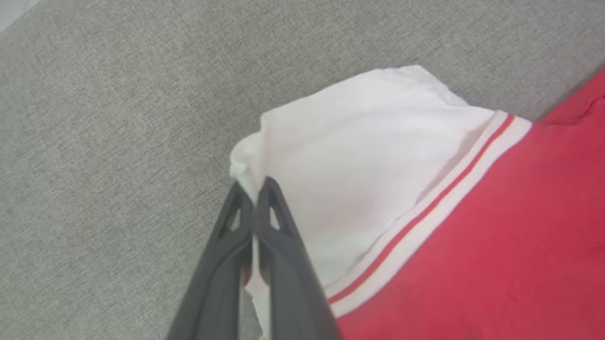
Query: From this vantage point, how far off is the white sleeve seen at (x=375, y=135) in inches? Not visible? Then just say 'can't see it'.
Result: Somewhere near 6.6 inches.
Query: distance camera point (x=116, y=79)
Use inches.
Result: Close to 6.8 inches.
